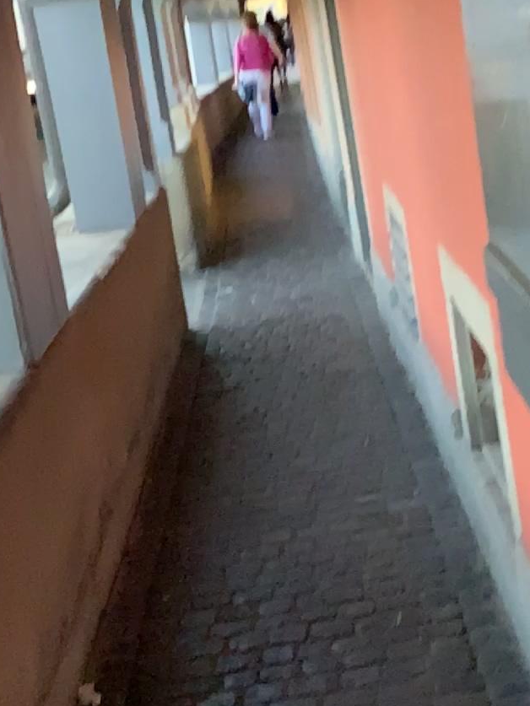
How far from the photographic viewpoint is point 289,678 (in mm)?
3000

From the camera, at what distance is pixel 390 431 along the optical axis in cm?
437

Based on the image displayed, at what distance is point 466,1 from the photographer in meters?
1.54

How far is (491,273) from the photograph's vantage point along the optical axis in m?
1.80

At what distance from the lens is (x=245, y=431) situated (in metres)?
4.60

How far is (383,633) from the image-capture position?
3129 mm

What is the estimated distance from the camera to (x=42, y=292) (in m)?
3.46

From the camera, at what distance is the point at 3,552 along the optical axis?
2703mm

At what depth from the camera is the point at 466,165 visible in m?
3.22
